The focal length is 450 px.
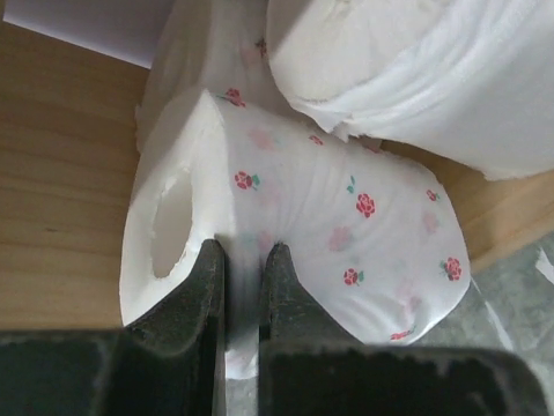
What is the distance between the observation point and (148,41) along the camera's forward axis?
0.316m

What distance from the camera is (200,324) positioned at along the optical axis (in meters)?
0.082

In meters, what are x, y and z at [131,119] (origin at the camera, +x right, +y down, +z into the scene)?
(-0.094, -0.057, 0.290)

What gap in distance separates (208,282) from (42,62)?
0.241 meters

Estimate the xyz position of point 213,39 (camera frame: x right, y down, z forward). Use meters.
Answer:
(-0.029, -0.078, 0.207)

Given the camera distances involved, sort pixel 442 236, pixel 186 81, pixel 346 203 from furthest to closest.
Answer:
pixel 186 81
pixel 442 236
pixel 346 203

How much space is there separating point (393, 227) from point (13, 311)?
16.4cm

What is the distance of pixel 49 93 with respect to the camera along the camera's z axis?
26.6cm

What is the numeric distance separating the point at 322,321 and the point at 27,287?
17.2cm

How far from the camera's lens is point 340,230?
0.510ft

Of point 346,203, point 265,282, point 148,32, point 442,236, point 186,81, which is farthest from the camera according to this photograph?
point 148,32

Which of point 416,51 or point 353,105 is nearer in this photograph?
point 416,51

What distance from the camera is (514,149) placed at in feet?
0.519

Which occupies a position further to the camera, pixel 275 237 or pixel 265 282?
pixel 275 237

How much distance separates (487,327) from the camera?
26.0cm

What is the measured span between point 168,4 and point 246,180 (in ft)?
0.703

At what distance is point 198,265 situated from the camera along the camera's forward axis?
11.7 cm

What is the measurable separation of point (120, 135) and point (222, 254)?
0.181 m

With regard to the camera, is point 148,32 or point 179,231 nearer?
point 179,231

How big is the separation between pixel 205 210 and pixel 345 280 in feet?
0.178

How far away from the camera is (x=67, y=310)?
208 millimetres

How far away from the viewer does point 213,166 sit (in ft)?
0.461

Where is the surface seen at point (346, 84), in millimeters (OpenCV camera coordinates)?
(20, -36, 133)
